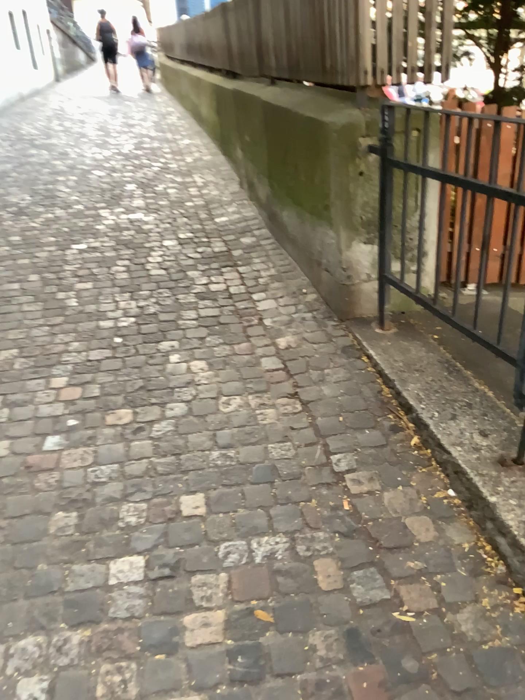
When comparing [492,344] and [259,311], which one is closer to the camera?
[492,344]

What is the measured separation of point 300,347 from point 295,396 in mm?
390

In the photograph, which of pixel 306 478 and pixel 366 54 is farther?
pixel 366 54

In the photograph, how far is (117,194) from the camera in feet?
16.3

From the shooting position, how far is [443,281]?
8.44ft

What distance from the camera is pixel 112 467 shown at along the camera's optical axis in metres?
1.96

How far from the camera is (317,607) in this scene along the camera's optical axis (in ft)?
4.87

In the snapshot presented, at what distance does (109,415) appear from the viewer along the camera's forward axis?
7.31ft

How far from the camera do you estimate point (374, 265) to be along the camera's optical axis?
2.61m

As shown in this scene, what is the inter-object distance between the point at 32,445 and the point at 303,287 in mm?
1688

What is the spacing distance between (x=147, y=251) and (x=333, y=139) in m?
1.69

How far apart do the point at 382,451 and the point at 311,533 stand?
444mm

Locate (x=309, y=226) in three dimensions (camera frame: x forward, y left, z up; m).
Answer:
(3.05, -0.24, 0.64)

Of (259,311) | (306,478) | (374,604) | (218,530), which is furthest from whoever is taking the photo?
(259,311)

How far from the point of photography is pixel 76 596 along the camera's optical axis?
152 centimetres

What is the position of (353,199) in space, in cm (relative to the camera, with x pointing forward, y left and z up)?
(255, -39, 65)

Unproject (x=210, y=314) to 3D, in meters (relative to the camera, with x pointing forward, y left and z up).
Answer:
(2.98, 0.27, 0.17)

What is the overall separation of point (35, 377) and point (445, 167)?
1970 mm

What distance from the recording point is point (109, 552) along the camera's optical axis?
1.65 metres

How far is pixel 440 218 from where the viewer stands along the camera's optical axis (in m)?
2.56

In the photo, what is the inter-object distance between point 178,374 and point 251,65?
9.10 feet

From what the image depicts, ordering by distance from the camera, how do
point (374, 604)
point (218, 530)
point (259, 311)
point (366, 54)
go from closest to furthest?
point (374, 604)
point (218, 530)
point (366, 54)
point (259, 311)

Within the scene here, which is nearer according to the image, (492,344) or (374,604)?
(374,604)
